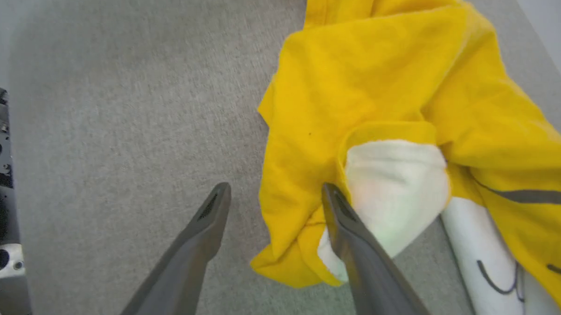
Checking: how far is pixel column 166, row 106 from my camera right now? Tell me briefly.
In this image, the depth of pixel column 166, row 106 is roughly 5 inches.
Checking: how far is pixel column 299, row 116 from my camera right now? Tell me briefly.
In this image, the depth of pixel column 299, row 116 is roughly 4 inches.
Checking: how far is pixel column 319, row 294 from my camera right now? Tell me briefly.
In this image, the depth of pixel column 319, row 294 is roughly 4 inches.
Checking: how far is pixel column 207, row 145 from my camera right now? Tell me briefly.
In this image, the depth of pixel column 207, row 145 is roughly 4 inches.
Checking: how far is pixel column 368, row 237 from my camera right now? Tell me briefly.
In this image, the depth of pixel column 368, row 237 is roughly 3 inches.
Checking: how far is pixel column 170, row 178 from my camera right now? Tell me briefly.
In this image, the depth of pixel column 170, row 178 is roughly 4 inches.
